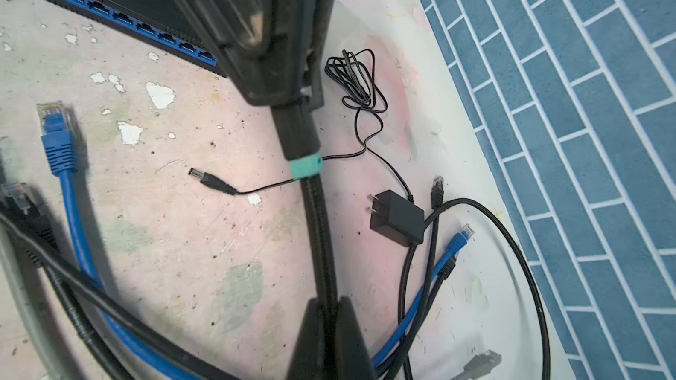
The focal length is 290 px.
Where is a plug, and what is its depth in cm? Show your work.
Location: (397, 216)
Opposite edges: (371, 204), (423, 232)
Apparent size = √((423 - 371)² + (232 - 204)²) = 59 px
True size ≈ 5.6 cm
Depth = focal length · true size / apparent size = 290 · 5.6 / 59 = 27.5 cm
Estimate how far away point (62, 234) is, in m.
0.161
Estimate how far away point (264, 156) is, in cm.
24.8
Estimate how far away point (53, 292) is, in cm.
15.3
